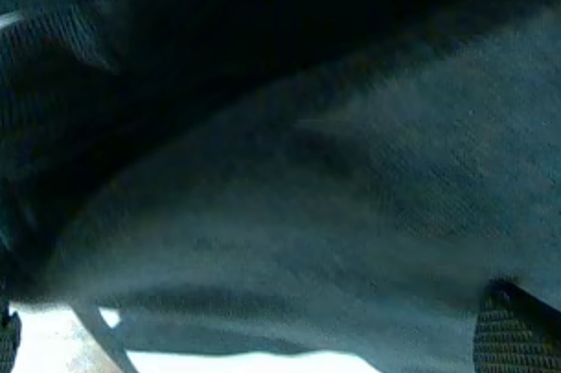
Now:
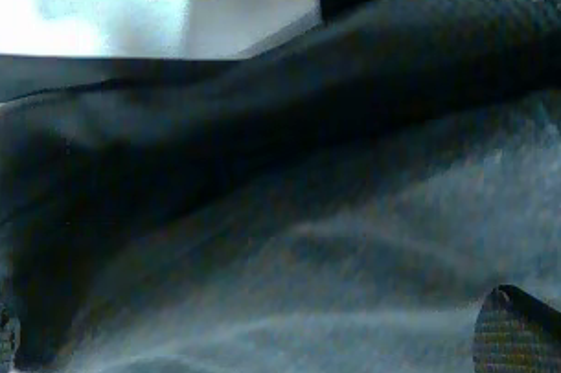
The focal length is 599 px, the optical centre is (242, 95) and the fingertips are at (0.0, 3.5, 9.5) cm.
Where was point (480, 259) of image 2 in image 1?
[522, 160]
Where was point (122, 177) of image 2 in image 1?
[131, 102]
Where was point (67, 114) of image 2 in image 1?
[77, 25]
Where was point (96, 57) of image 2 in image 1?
out of view
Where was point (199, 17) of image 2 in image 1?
out of view
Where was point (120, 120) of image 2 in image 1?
[134, 25]
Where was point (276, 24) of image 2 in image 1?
out of view
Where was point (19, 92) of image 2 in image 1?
out of view
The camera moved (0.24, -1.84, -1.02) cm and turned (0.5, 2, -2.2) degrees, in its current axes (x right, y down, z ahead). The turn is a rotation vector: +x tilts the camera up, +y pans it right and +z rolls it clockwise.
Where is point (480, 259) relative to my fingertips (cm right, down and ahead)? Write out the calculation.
Match in image 1: (522, 160)
Lens distortion: small
Corrected for the turn = (522, 160) rotated by (-0.5, -2, 2.2) degrees = (494, 174)
Parallax in y = 174 - 259 = -85 px
Pixels from centre = 174 - 95 = 79 px
Depth = (focal length × move down - pixels from centre × move ahead) / parallax = (599 × (-1.84) - 79 × (-1.02)) / (-85) = (-1102.16 - (-80.58)) / (-85) = -1021.58 / (-85) = 12.0 cm
Right of the camera = (x - centre x) × depth / focal length = (480 - 242) × 12.0 / 599 = 4.8 cm
Down from the camera = (y - centre y) × depth / focal length = (259 - 95) × 12.0 / 599 = 3.3 cm
From the fingertips = (right, down, depth) - fingertips = (4.8, 3.3, 12.0) - (0.0, 3.5, 9.5) = (4.8, -0.2, 2.5) cm
Would the fingertips close on that exact spot? no
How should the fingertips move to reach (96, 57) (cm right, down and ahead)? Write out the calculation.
Match in image 1: out of view, so can't triangulate
Estimated depth ≈ 10.6 cm
Right of the camera = (x - centre x) × depth / focal length = (96 - 242) × 10.6 / 599 = -2.6 cm
Down from the camera = (y - centre y) × depth / focal length = (57 - 95) × 10.6 / 599 = -0.7 cm
From the fingertips = (right, down, depth) - fingertips = (-2.6, -0.7, 10.6) - (0.0, 3.5, 9.5) = (-2.6, -4.2, 1.1) cm
Would the fingertips close on that exact spot? no
